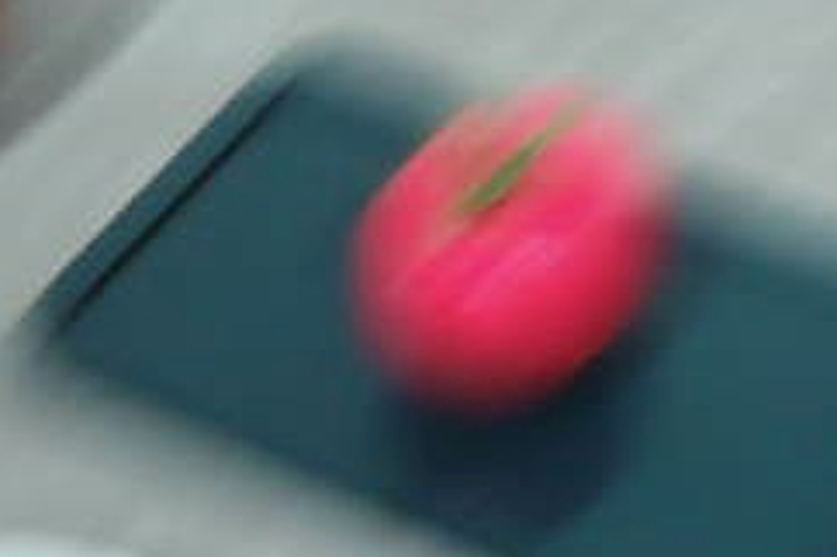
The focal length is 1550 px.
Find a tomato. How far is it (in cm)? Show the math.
Pixel: (513, 243)
Edges: (415, 152), (608, 345)
Size in pixels = √((608 − 415)² + (345 − 152)²) = 273 px
Physical size ≈ 7.6 cm
Distance = focal length × physical size / size in pixels = 1550 × 7.6 / 273 = 43.2 cm
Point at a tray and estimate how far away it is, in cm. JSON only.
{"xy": [714, 486], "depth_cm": 45.2}
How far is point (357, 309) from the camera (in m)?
0.49
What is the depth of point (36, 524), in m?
0.44
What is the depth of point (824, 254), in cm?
51.1
